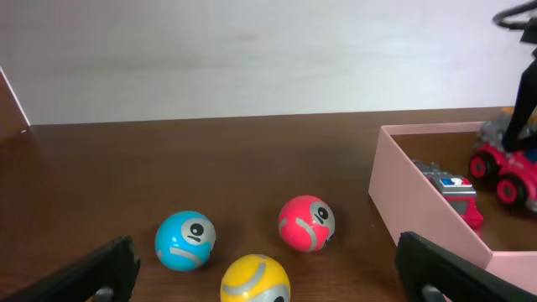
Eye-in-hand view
If the wrist camera were aimed at the blue ball at (x=185, y=239), which way should it pan to aim at the red ball at (x=306, y=221), right or left?
right
Starting at the middle of the photo, does the path to the blue ball at (x=185, y=239) head away from or towards the right border?
away from
